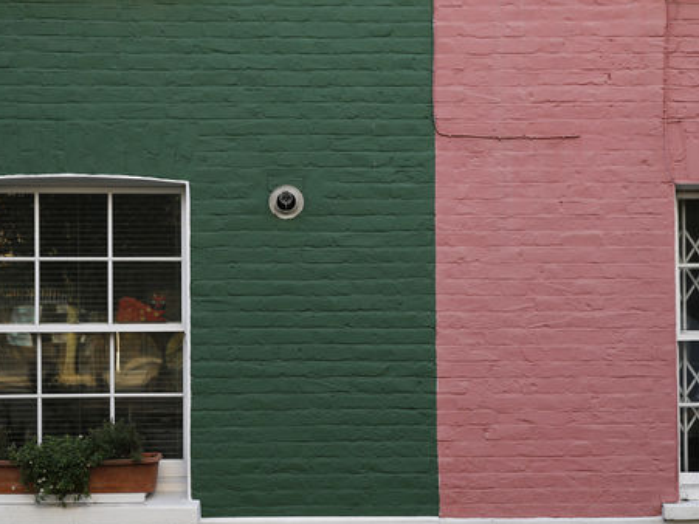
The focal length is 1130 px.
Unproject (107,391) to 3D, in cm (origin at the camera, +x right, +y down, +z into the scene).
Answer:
(-149, 80, 703)

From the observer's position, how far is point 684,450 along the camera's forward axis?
22.7ft

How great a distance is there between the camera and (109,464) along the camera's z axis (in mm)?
6810

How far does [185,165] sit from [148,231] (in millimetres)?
521

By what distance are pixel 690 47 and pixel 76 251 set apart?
3938mm

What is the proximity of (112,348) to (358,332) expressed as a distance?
1536 mm

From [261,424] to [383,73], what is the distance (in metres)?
2.23

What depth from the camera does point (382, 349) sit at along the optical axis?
677cm

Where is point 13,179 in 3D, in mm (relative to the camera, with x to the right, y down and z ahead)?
(-1976, -486, 6793)

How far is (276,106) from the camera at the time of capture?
269 inches

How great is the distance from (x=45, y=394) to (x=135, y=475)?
0.77 meters

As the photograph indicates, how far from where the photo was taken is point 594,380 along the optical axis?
6.72 metres

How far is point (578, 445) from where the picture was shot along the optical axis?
6719mm

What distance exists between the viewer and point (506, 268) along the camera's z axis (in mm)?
6768

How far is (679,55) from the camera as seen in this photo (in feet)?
22.2

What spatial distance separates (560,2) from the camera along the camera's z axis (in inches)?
268

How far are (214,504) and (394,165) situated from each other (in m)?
2.30

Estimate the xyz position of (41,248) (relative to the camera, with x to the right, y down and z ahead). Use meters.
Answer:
(-1.89, -0.08, 7.04)
